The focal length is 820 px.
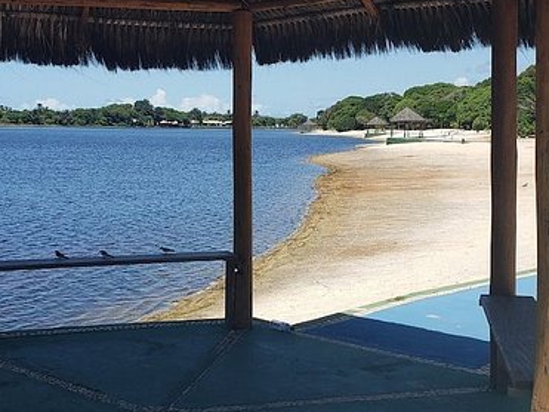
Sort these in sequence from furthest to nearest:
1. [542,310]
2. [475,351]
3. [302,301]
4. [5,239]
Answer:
[5,239] > [302,301] > [475,351] > [542,310]

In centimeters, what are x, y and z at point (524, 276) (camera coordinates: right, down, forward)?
(289, 82, 982)

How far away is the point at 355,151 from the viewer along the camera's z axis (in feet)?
217

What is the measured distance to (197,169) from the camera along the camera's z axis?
53.6 meters

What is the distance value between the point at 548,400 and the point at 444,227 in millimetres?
15064

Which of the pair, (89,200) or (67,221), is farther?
(89,200)

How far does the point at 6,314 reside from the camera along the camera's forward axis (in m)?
10.3

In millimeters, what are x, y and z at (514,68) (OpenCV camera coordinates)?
(1315, -756, 4636)

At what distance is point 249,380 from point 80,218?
19951 millimetres

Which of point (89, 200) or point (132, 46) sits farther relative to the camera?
point (89, 200)

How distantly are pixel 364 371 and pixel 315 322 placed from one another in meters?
1.30

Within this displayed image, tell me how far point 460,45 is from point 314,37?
1.07 m

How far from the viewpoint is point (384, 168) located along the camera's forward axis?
4218 centimetres

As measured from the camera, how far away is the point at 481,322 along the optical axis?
22.9 ft

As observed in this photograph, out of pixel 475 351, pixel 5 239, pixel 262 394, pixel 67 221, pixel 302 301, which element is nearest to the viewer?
pixel 262 394

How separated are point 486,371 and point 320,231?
1299cm

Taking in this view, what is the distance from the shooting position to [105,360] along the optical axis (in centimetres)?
520

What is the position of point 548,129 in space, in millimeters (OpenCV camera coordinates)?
(976, -274, 3025)

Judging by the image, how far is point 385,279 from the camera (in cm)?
1143

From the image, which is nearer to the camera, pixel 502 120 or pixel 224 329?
pixel 502 120

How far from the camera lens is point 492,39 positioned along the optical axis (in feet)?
15.4

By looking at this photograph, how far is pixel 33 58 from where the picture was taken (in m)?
5.78

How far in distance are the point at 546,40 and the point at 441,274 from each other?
871 centimetres
